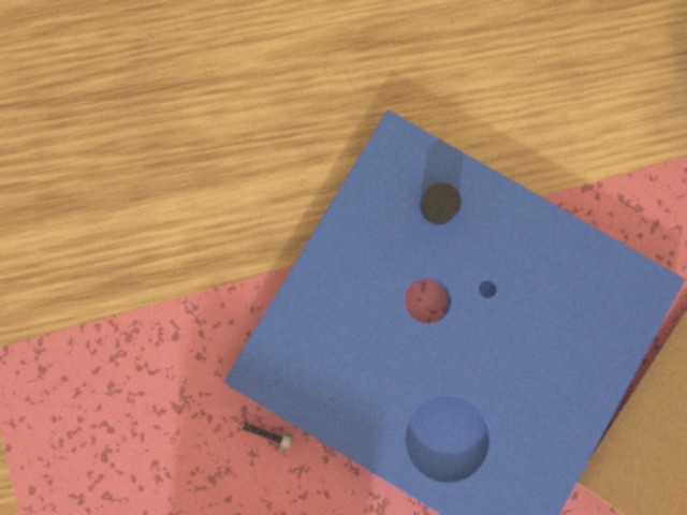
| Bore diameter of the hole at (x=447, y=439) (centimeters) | 4.4 |
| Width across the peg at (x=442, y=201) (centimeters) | 2.0 |
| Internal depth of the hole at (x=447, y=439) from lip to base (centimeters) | 0.7 |
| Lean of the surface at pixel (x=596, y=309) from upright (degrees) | 90 |
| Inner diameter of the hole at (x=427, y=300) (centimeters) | 2.5 |
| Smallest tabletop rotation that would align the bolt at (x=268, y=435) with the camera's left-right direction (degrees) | 20 |
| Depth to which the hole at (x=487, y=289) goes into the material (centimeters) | 0.6 |
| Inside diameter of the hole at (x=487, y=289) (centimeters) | 0.9 |
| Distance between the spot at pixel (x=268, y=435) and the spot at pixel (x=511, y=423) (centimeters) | 12.7 |
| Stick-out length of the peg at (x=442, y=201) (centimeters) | 1.4 |
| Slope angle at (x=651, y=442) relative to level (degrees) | 45 |
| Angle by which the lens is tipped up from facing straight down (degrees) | 7 |
